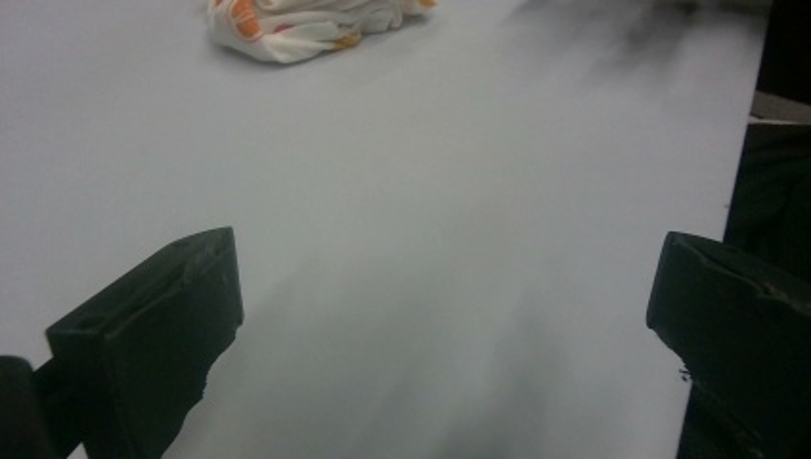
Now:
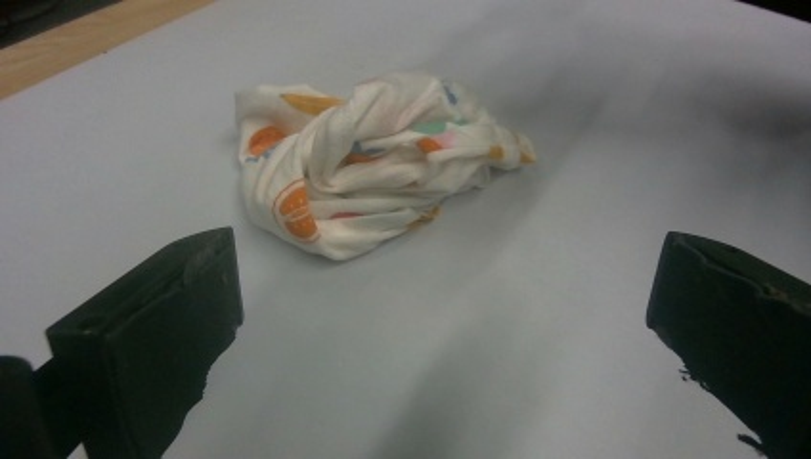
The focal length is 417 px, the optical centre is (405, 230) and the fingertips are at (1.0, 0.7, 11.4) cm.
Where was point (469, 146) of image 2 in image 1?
out of view
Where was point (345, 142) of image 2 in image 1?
out of view
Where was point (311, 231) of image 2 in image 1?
[255, 30]
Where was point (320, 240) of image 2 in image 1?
[263, 39]
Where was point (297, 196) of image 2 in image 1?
[244, 2]
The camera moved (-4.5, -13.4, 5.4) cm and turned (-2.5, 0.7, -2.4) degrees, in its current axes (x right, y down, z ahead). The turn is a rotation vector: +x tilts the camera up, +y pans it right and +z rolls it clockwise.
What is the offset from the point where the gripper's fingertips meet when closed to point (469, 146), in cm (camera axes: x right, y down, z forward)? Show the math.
Same point in image 1: out of view, so can't triangulate
Estimated depth ≈ 17.9 cm
Right of the camera = (x - centre x) * depth / focal length = (469 - 405) * 17.9 / 417 = 2.7 cm
Down from the camera = (y - centre y) * depth / focal length = (146 - 230) * 17.9 / 417 = -3.6 cm
From the fingertips = (right, down, depth) - fingertips = (2.7, -3.6, 17.9) - (1.0, 0.7, 11.4) = (1.7, -4.3, 6.5) cm
Would the fingertips close on that exact spot? no
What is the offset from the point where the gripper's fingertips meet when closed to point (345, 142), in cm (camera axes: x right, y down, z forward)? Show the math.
Same point in image 1: out of view, so can't triangulate
Estimated depth ≈ 17.8 cm
Right of the camera = (x - centre x) * depth / focal length = (345 - 405) * 17.8 / 417 = -2.6 cm
Down from the camera = (y - centre y) * depth / focal length = (142 - 230) * 17.8 / 417 = -3.8 cm
From the fingertips = (right, down, depth) - fingertips = (-2.6, -3.8, 17.8) - (1.0, 0.7, 11.4) = (-3.6, -4.5, 6.4) cm
Would the fingertips close on that exact spot? no
